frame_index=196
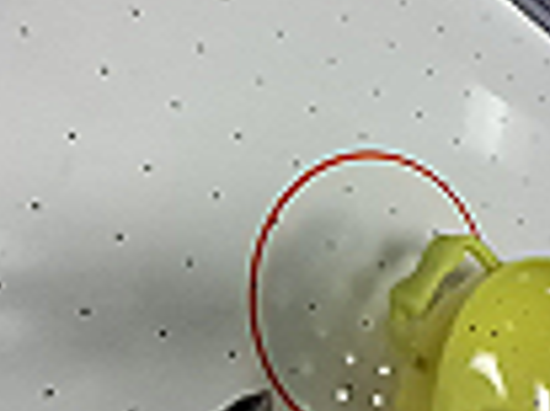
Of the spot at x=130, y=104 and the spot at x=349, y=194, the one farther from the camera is the spot at x=349, y=194.
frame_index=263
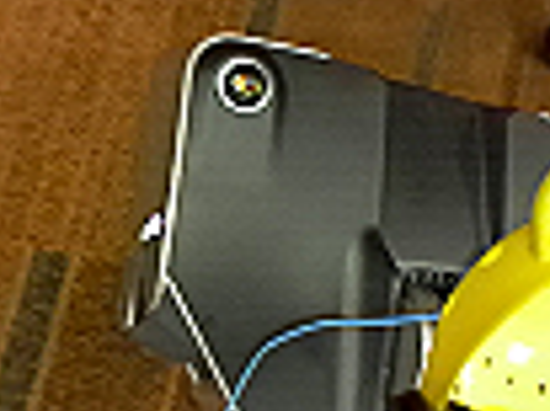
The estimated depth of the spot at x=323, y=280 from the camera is 501 mm.
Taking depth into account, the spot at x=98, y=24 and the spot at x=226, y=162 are 378 mm apart.
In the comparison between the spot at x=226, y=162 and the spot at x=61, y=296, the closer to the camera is the spot at x=226, y=162.
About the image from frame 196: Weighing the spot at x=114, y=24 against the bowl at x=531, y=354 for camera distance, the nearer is the spot at x=114, y=24.
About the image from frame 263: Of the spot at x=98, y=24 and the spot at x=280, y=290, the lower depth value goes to the spot at x=280, y=290.
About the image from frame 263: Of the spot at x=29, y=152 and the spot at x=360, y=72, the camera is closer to the spot at x=360, y=72.
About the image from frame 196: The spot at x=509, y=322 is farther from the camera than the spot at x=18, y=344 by 52 mm.
